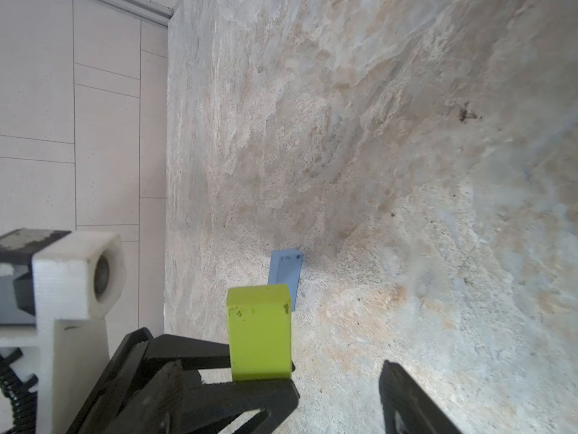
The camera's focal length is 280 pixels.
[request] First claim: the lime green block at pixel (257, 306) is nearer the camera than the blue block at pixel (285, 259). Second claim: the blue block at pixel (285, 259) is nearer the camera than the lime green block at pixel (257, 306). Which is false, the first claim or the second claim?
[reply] the second claim
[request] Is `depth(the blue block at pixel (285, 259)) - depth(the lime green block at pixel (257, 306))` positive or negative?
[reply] positive
